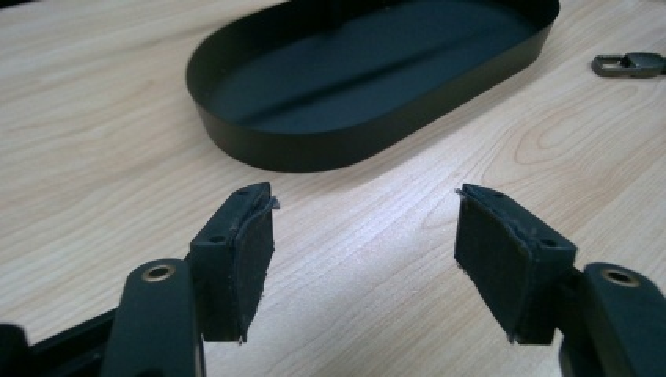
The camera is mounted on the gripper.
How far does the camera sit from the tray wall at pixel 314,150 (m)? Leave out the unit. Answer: 0.184
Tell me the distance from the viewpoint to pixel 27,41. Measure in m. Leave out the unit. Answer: 0.305
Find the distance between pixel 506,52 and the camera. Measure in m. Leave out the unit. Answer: 0.223
